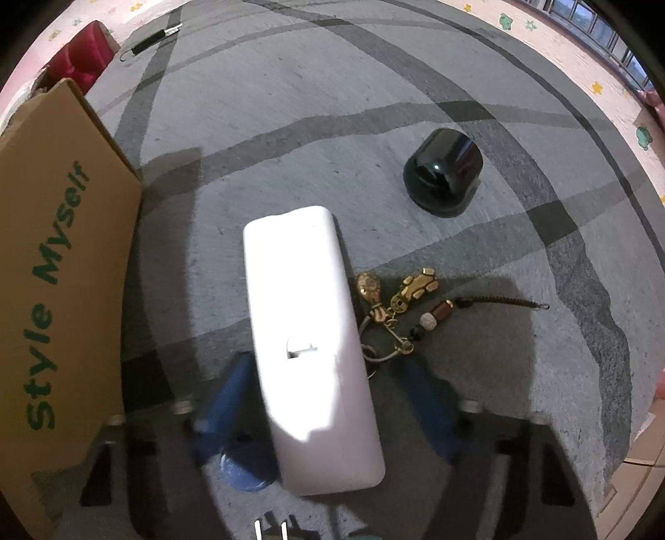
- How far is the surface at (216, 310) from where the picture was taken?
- Roughly 11.5cm
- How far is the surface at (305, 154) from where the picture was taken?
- Roughly 14.2cm
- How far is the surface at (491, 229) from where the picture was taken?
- Roughly 12.5cm
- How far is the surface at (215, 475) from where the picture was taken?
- Roughly 9.2cm
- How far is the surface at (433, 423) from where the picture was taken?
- Roughly 7.5cm
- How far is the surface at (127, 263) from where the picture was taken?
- Roughly 12.4cm
